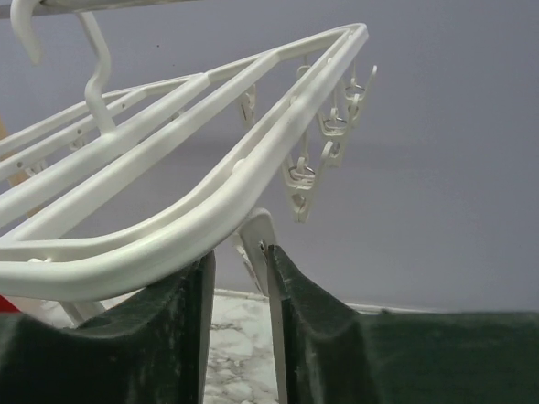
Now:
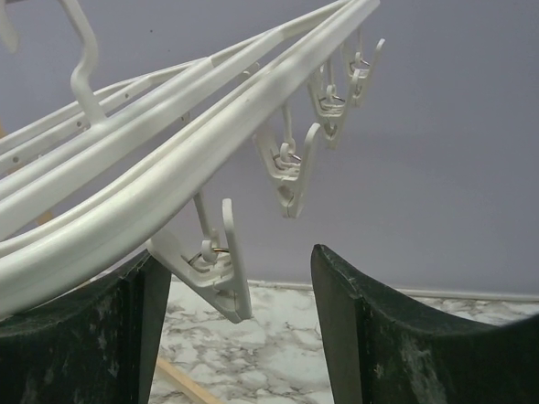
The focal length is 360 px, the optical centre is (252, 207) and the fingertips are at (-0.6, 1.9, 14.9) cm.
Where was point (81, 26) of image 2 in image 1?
[100, 41]
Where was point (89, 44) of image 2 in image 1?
[103, 58]
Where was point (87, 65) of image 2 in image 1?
[100, 77]
